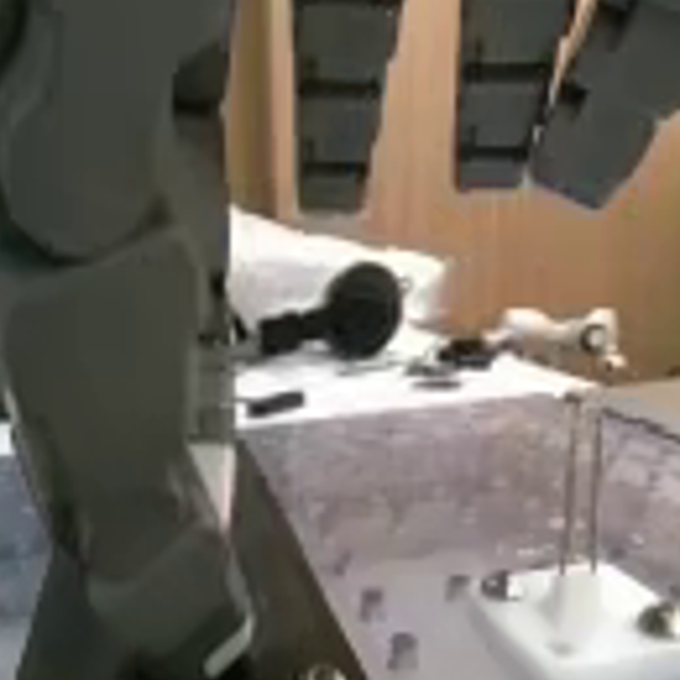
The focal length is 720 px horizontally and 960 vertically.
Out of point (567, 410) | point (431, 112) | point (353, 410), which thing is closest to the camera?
point (567, 410)

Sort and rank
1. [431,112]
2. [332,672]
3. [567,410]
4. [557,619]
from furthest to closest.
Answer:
[431,112], [567,410], [557,619], [332,672]

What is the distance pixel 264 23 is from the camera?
2.651m

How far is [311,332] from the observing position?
1000mm

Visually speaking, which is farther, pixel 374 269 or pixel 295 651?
pixel 374 269

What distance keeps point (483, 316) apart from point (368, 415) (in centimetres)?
251.4

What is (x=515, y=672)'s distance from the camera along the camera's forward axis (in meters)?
0.148

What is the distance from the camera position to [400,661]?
15.7 cm

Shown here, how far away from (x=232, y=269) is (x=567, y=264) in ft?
7.206

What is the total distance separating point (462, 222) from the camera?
275.5 cm

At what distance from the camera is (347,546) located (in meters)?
0.218

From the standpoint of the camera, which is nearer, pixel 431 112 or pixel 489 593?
pixel 489 593

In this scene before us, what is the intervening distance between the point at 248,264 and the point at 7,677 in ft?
2.959

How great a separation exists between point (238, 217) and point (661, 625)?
38.15 inches

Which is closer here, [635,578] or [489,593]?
[489,593]

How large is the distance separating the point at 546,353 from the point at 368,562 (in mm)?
2719

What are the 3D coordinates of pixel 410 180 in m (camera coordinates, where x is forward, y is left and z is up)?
(2.667, -0.254, 0.431)

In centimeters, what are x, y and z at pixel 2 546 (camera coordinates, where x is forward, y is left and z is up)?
(22.8, 11.1, -5.1)

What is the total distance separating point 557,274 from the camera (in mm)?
2938

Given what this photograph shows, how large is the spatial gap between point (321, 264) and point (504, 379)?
36.1 centimetres

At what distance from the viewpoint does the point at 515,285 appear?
2863 mm

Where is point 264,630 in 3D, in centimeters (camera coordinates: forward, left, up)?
(15.3, 1.7, -4.8)

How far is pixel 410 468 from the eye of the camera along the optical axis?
29.0cm
